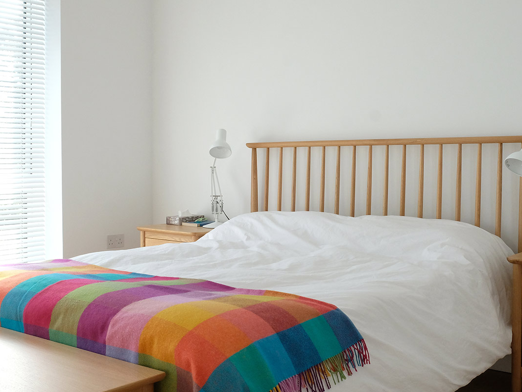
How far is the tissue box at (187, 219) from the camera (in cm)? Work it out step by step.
Edge pixels: (165, 219), (204, 218)
True size: about 25.4 cm
Size in the image = sqrt((204 - 165)^2 + (219 - 218)^2) = 39 px
Focal length: about 570 px
Depth = focal length * true size / size in the image = 570 * 25.4 / 39 = 371.2 cm
